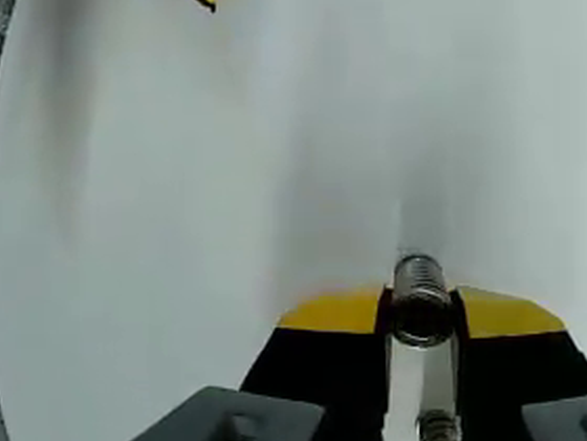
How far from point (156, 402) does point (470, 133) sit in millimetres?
169

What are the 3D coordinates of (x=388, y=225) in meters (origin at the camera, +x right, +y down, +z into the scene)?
(0.033, 0.002, 0.155)

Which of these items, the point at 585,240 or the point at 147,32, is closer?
the point at 585,240

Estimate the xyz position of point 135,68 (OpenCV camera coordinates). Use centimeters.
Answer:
(-7.1, -6.0, 17.7)

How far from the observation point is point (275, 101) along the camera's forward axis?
0.535 feet

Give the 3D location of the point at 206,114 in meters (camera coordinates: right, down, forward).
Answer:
(-0.035, -0.040, 0.169)

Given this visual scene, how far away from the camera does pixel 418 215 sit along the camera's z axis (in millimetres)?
152

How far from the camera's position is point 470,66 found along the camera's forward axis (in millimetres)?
147

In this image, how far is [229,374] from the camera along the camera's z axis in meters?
0.168

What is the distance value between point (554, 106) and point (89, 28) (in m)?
0.208

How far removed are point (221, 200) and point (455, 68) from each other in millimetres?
101

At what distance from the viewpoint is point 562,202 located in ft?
0.463

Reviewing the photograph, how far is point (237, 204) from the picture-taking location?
16.7cm

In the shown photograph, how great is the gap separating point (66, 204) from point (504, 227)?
0.597ft

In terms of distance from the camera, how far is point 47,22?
0.626ft

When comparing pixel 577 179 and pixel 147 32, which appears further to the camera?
pixel 147 32

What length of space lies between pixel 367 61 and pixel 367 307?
9.3 cm

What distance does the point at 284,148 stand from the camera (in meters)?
0.162

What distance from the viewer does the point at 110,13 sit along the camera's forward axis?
0.595 ft

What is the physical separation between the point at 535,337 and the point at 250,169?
0.378 feet
